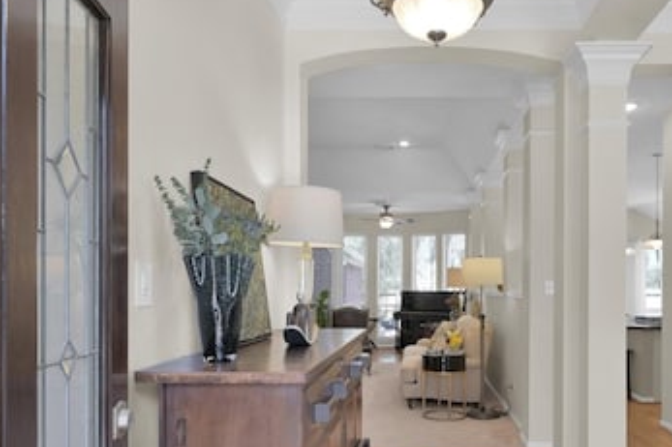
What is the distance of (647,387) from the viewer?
5.97m

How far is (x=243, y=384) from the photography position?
59.2 inches

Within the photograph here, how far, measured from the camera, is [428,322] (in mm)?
10548

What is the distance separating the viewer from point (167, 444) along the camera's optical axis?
59.8 inches

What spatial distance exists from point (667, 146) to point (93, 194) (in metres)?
5.14

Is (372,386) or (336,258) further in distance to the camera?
(336,258)

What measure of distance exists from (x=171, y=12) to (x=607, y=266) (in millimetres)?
2405

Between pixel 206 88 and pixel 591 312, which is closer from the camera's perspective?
pixel 206 88

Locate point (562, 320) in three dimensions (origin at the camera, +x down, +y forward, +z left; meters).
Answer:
(0.57, 3.24, -1.34)

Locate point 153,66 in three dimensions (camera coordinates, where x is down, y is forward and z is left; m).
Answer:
(-0.42, 1.72, 0.49)

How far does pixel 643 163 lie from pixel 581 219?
4483 mm

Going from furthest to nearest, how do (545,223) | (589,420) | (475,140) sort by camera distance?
1. (475,140)
2. (545,223)
3. (589,420)

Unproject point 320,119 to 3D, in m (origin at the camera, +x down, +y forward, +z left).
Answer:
(-1.09, 6.43, 0.13)

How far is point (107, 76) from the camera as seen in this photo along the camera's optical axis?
136cm

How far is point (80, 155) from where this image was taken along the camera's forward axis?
1289 mm

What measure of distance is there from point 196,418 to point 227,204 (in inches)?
33.6

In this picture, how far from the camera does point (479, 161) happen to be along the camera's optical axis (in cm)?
742

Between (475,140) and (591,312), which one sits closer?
(591,312)

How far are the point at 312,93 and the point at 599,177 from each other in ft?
10.2

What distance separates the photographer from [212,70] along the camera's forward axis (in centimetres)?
221

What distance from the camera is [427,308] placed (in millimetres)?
10666

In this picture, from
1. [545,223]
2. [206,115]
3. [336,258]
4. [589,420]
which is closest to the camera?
[206,115]

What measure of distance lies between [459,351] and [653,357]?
234 centimetres
